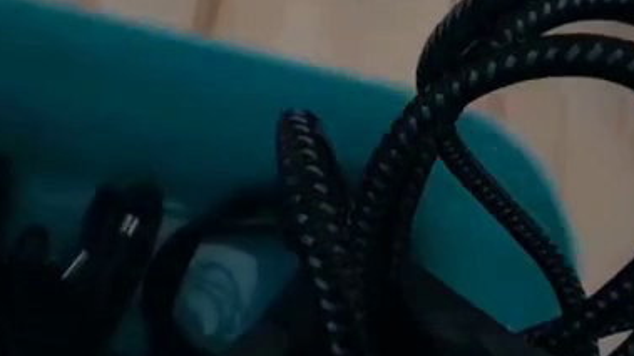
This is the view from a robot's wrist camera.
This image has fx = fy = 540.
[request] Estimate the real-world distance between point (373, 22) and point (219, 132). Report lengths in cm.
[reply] 15.1
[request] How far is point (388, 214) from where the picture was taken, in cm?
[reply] 8.9
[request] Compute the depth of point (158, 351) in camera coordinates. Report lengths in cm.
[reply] 22.1
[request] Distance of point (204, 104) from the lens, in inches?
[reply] 7.5
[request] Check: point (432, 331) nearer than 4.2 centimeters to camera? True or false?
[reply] False
